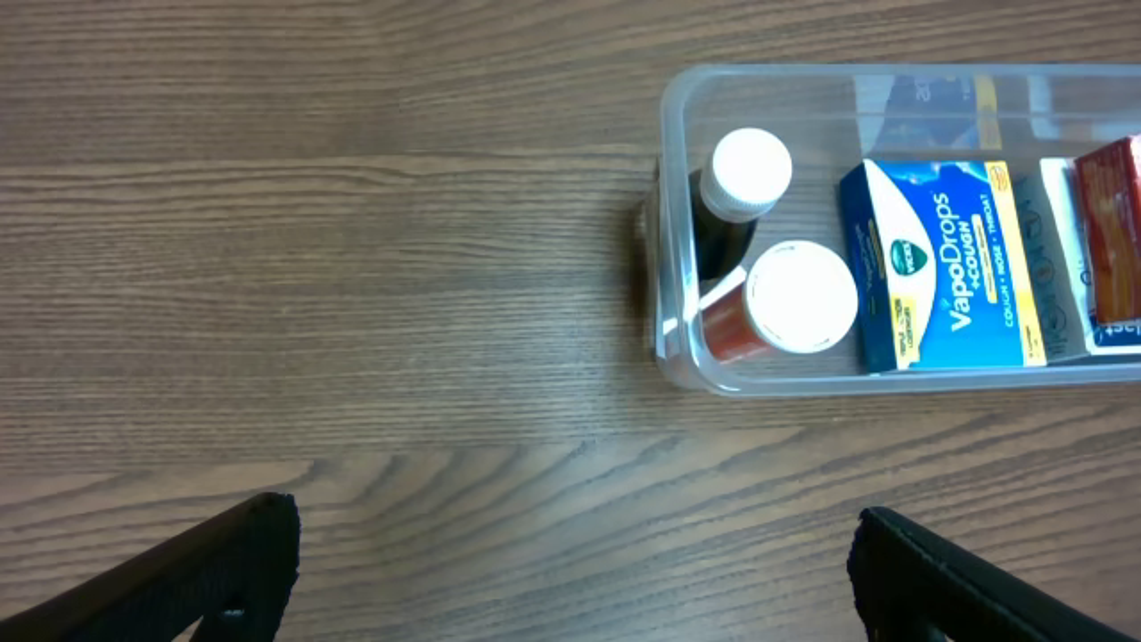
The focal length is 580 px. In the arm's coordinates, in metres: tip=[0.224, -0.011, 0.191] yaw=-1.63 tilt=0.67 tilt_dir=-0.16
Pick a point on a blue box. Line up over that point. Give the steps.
Blue box: at (942, 264)
Where the gripper would land: (537, 471)
Error right in the image ~ 0.201 m
Error up in the image ~ 0.104 m
Image right, in the arm's axes = (cos(yaw), sin(yaw)) = (cos(-1.63), sin(-1.63)) = (-0.059, -0.998)
Image up, in the arm's axes = (-sin(yaw), cos(yaw)) = (0.998, -0.059)
Move = error right * image right + error up * image up = 0.201 * (-0.059, -0.998) + 0.104 * (0.998, -0.059) = (0.092, -0.207) m
Target = tip + move = (0.224, -0.011) + (0.092, -0.207) = (0.316, -0.218) m
Distance to move = sqrt(0.092**2 + (-0.207)**2) = 0.227 m
Already lined up (within 0.02 m)? 0.227 >= 0.02, so no
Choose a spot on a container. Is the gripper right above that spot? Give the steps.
Container: at (678, 213)
Where the gripper would land: (537, 471)
Error right in the image ~ 0.048 m
Error up in the image ~ 0.098 m
Image right, in the arm's axes = (cos(yaw), sin(yaw)) = (cos(-1.63), sin(-1.63)) = (-0.059, -0.998)
Image up, in the arm's axes = (-sin(yaw), cos(yaw)) = (0.998, -0.059)
Move = error right * image right + error up * image up = 0.048 * (-0.059, -0.998) + 0.098 * (0.998, -0.059) = (0.095, -0.054) m
Target = tip + move = (0.224, -0.011) + (0.095, -0.054) = (0.319, -0.065) m
Distance to move = sqrt(0.095**2 + (-0.054)**2) = 0.109 m
Lined up (within 0.02 m)? 0.109 >= 0.02, so no
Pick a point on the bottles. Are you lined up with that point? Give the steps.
Bottles: at (771, 257)
Where the gripper would land: (537, 471)
Error right in the image ~ 0.066 m
Error up in the image ~ 0.069 m
Image right, in the arm's axes = (cos(yaw), sin(yaw)) = (cos(-1.63), sin(-1.63)) = (-0.059, -0.998)
Image up, in the arm's axes = (-sin(yaw), cos(yaw)) = (0.998, -0.059)
Move = error right * image right + error up * image up = 0.066 * (-0.059, -0.998) + 0.069 * (0.998, -0.059) = (0.065, -0.070) m
Target = tip + move = (0.224, -0.011) + (0.065, -0.070) = (0.289, -0.081) m
Distance to move = sqrt(0.065**2 + (-0.070)**2) = 0.096 m
Lined up (within 0.02 m)? 0.096 >= 0.02, so no
